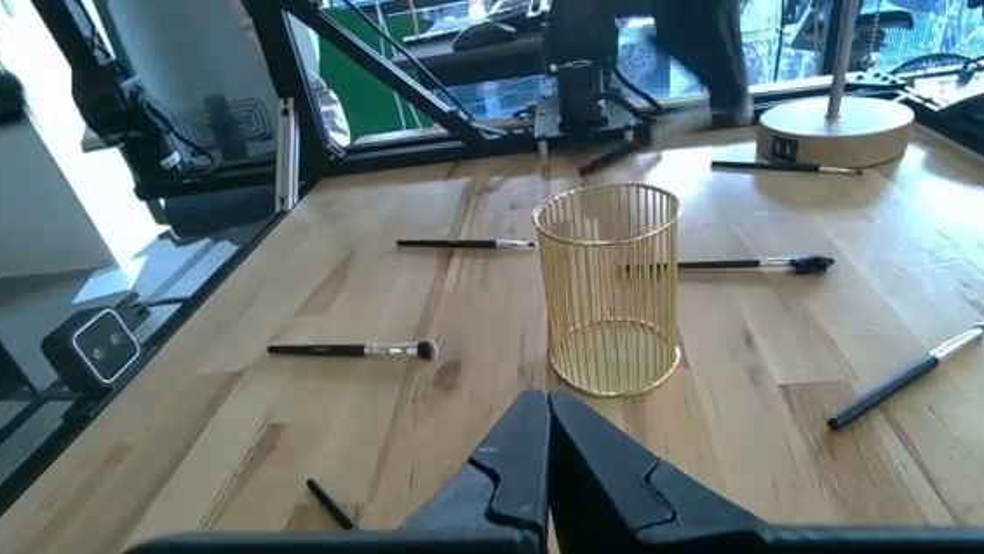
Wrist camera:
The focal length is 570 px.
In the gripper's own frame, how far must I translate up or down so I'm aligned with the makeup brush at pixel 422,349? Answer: down: 10.5 centimeters
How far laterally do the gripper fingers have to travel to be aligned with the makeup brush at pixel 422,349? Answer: left: 6.5 centimeters
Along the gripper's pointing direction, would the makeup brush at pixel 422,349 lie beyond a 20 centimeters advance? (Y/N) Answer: Y
